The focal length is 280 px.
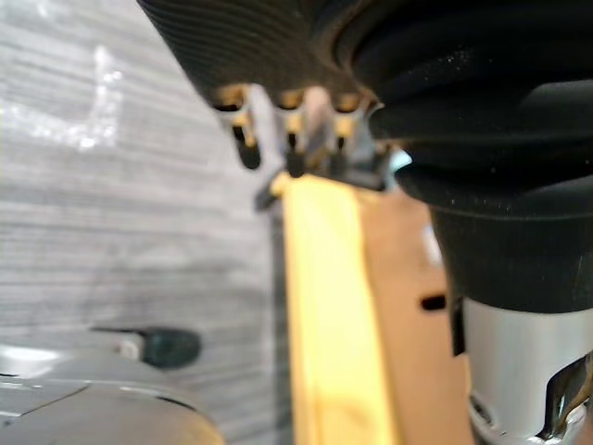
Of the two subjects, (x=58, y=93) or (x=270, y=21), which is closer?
(x=270, y=21)

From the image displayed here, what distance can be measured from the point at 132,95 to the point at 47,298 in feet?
1.45

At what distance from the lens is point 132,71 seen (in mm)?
637

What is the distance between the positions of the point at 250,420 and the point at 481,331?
1.969 ft

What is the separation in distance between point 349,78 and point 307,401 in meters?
0.43

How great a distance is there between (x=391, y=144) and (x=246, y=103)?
8.1cm

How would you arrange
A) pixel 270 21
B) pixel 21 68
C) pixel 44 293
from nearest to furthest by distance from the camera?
pixel 270 21, pixel 44 293, pixel 21 68

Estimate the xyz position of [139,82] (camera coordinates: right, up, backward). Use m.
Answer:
(-0.378, 0.335, -0.638)

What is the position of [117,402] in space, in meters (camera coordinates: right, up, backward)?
(-0.070, -0.064, -0.104)

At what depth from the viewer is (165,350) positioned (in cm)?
50.0

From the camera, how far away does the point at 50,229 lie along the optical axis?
46.8cm

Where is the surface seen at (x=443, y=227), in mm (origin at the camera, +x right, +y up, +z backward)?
(32, 1, -65)

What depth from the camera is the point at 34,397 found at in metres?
0.17

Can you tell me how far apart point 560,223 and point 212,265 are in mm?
601

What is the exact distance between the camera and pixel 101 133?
0.56 meters

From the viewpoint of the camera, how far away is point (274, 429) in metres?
0.55

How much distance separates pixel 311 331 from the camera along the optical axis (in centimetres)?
44.3

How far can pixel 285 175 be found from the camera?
21.56 inches

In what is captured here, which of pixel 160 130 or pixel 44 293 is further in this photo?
pixel 160 130

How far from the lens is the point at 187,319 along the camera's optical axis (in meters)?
0.54

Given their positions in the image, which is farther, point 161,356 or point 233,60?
point 161,356

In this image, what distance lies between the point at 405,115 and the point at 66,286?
584 millimetres

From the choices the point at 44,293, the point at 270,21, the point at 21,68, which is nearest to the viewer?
the point at 270,21
